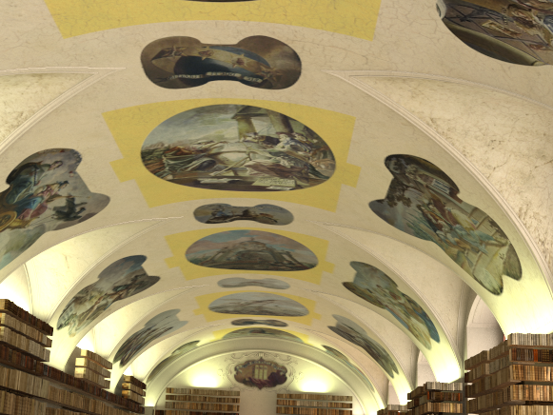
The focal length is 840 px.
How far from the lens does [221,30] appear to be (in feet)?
39.6

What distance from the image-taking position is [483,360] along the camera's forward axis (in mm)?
15467

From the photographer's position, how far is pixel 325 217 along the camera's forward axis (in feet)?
64.7

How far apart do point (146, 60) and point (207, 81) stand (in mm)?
1201

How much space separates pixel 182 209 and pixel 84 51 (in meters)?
8.04

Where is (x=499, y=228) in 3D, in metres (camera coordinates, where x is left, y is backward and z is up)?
(-3.78, -14.71, -0.38)

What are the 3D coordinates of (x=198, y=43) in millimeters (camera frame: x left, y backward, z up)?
(1140, -12403, 2376)

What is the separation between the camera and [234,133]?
51.4 ft

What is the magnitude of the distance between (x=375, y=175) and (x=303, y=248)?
7.10m

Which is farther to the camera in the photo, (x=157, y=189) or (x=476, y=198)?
(x=157, y=189)

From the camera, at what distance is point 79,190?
55.3 feet

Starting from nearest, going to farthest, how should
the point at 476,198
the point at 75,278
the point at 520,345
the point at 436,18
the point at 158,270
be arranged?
the point at 436,18 → the point at 520,345 → the point at 476,198 → the point at 75,278 → the point at 158,270

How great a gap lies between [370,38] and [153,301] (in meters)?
18.5

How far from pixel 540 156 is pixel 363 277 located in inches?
413

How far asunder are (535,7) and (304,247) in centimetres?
1379

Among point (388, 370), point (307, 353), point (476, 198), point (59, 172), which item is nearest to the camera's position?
point (476, 198)

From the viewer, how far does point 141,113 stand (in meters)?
14.5

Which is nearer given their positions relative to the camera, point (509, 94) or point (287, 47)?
point (509, 94)

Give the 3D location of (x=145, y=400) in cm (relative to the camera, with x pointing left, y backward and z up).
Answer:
(609, -3838, -894)

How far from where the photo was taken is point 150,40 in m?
12.2

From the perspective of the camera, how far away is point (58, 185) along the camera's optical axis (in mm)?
16141

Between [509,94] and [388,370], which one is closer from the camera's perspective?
[509,94]

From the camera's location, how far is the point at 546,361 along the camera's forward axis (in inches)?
530
